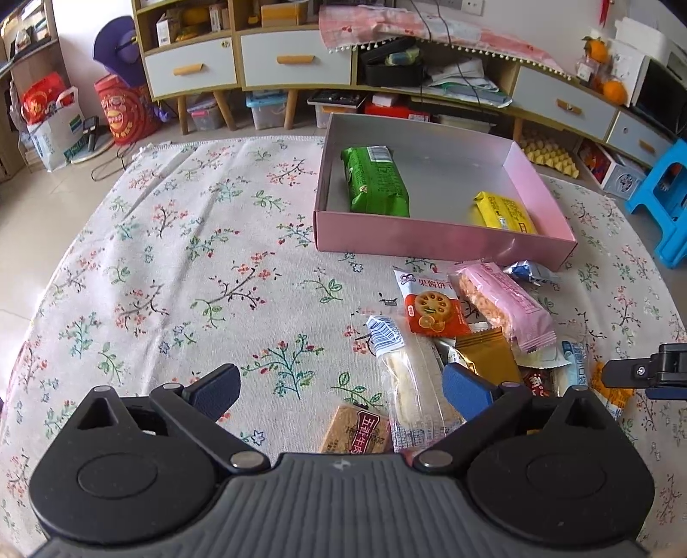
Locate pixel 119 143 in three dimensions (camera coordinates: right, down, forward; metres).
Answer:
(-0.983, -0.661, 1.057)

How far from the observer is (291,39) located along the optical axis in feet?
2.44

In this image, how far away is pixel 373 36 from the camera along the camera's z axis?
721mm

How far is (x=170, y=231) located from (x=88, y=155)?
137.6 centimetres

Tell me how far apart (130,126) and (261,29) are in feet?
2.36

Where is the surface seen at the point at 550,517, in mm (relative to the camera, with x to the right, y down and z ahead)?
(37, 40, 36)

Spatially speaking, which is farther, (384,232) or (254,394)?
(384,232)

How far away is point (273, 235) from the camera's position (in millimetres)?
281

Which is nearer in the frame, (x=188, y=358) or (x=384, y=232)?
(x=188, y=358)

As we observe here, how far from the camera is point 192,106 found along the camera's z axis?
3.193 ft

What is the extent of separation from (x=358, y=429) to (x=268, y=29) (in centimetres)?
105.9

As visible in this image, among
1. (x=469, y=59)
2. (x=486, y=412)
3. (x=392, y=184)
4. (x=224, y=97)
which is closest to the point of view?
(x=486, y=412)

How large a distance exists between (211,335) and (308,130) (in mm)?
1022

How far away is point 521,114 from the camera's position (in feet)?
2.78

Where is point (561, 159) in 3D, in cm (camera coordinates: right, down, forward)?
(90.0, -53.9, 99.2)

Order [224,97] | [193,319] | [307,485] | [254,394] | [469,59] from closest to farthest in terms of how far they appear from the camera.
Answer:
[307,485] < [254,394] < [193,319] < [469,59] < [224,97]

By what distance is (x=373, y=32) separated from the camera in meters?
0.71

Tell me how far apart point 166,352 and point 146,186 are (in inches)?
9.44

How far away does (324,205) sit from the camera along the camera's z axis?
0.914 feet

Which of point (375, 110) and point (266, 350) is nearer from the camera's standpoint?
point (266, 350)

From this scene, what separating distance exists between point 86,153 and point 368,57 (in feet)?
4.28

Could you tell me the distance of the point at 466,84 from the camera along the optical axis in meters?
0.80

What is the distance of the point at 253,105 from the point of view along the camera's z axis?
0.97 m
